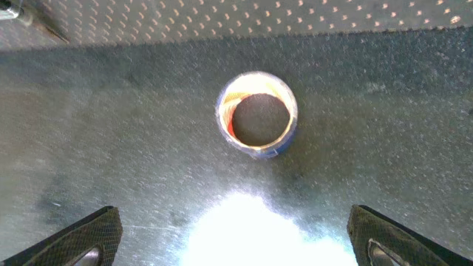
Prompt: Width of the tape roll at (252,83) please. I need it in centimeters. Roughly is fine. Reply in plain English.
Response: The true width of the tape roll at (252,83) is 9 cm.

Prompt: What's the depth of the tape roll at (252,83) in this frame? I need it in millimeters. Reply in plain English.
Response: Relative to the camera, the tape roll at (252,83) sits at a depth of 286 mm.

